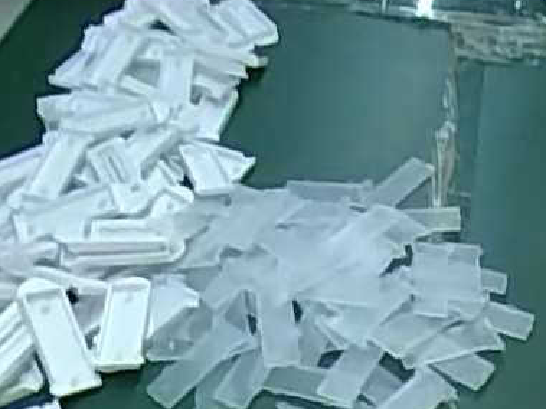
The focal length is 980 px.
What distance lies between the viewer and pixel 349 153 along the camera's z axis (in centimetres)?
62.2

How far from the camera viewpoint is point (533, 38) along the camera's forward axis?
66.4 cm

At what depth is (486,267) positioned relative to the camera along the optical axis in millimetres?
488

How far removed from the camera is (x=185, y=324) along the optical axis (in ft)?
1.506

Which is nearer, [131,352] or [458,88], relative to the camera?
[131,352]

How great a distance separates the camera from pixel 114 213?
0.495m

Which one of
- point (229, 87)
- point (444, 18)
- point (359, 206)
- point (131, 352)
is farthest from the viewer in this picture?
point (444, 18)

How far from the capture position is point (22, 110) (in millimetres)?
580

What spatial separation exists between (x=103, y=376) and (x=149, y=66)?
23.1 centimetres

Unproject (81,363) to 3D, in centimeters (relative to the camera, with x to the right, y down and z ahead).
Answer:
(-8.3, 7.0, 43.9)

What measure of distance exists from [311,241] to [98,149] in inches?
5.12

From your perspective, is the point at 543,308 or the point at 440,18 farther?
the point at 440,18

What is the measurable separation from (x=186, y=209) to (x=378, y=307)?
0.117 m

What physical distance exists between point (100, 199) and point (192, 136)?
0.085 m

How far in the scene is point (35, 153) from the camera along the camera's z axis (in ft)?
1.804

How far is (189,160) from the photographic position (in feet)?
1.808

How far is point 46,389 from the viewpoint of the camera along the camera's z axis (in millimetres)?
431

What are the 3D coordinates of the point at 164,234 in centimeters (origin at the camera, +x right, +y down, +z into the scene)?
(-5.2, 1.4, 48.6)

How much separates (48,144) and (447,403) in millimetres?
265

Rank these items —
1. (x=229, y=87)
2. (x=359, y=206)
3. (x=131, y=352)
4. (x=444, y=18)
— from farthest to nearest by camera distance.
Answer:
(x=444, y=18), (x=229, y=87), (x=359, y=206), (x=131, y=352)

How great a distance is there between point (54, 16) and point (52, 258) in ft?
0.742

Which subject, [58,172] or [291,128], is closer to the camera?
[58,172]

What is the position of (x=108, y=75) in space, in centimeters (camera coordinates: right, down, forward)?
(-9.6, -7.6, 59.1)
